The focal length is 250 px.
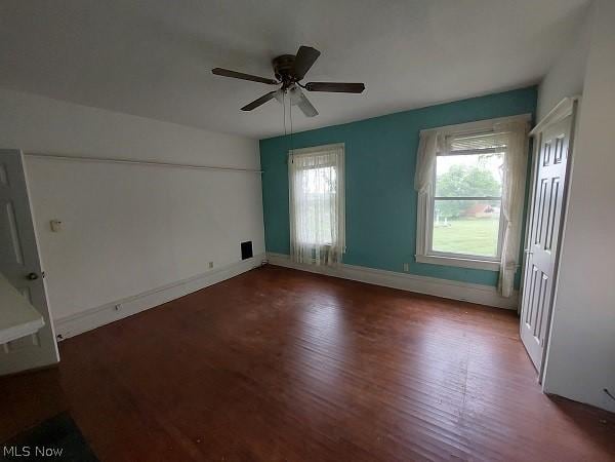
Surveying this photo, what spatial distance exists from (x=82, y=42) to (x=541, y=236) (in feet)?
12.9

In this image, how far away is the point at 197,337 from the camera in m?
2.88

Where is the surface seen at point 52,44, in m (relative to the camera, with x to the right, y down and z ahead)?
(-1.82, -1.33, 1.81)

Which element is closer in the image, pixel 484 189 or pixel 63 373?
pixel 63 373

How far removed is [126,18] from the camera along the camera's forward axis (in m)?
1.59

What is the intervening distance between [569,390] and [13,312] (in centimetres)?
337

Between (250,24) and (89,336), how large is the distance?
142 inches

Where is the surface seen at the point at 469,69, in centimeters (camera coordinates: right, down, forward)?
(152, -151, 238)

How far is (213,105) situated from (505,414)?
13.2 ft

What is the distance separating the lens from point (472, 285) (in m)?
3.43

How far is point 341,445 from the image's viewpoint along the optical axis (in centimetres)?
158

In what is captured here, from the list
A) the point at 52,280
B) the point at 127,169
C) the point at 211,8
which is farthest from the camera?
the point at 127,169

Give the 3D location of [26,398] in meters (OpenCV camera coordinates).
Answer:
(-2.24, 1.33, 2.01)

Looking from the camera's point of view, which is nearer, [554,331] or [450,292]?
[554,331]

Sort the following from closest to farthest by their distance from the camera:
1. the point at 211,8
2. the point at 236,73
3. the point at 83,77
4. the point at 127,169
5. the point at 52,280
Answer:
1. the point at 211,8
2. the point at 236,73
3. the point at 83,77
4. the point at 52,280
5. the point at 127,169

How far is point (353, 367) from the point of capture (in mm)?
2305

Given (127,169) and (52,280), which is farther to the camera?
(127,169)

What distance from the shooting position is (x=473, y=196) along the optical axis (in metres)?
3.30

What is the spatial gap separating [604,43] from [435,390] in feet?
8.41

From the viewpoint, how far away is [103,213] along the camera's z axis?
124 inches

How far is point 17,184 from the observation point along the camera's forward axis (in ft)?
7.20

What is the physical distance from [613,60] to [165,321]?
4.60 metres

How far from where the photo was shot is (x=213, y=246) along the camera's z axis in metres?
4.52
